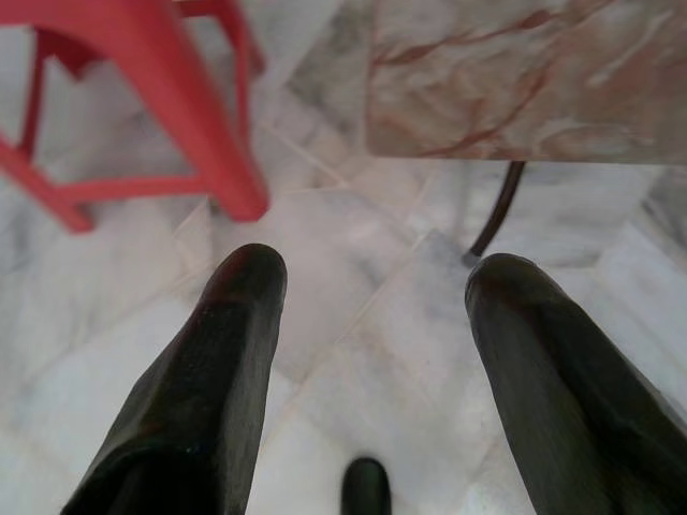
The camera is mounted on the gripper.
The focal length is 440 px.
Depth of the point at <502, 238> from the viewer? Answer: approx. 73.0 centimeters
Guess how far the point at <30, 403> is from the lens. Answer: approx. 65.0 centimeters
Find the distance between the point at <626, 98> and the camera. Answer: approx. 39.4 centimeters
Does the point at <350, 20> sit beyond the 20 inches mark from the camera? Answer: yes
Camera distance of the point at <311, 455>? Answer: approx. 62.8 centimeters
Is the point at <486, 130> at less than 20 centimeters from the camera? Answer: no
